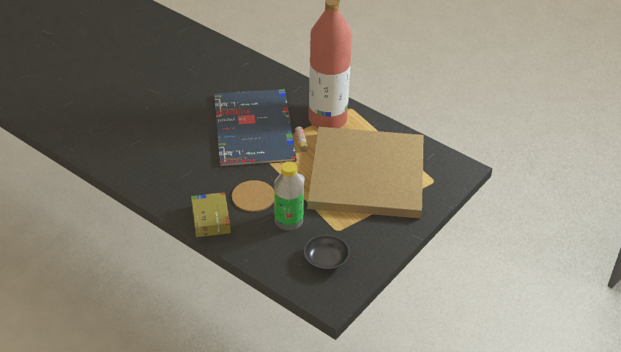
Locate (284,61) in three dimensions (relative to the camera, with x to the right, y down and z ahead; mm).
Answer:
(-90, -396, 3355)

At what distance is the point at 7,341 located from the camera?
97.33 inches

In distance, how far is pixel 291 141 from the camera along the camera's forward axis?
212.9cm

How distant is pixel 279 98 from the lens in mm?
2237

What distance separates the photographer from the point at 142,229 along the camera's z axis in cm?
276.3

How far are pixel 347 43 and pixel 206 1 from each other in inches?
66.69

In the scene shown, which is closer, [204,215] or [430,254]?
[204,215]

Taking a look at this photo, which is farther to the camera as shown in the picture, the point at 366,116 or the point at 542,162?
the point at 542,162

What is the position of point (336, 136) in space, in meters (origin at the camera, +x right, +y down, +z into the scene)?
(0.057, -0.086, 2.123)

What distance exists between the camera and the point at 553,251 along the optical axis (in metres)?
2.733

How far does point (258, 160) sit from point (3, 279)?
3.117 feet

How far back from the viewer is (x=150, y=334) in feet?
8.194

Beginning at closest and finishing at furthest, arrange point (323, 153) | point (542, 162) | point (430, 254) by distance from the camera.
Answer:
point (323, 153)
point (430, 254)
point (542, 162)

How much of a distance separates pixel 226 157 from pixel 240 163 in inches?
1.33

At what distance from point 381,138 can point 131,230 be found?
952 millimetres

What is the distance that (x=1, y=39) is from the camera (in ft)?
7.877

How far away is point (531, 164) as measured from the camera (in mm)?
2994

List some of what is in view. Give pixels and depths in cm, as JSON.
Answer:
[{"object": "bottle", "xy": [288, 198], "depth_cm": 188.8}, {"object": "box", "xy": [210, 214], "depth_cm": 193.6}]
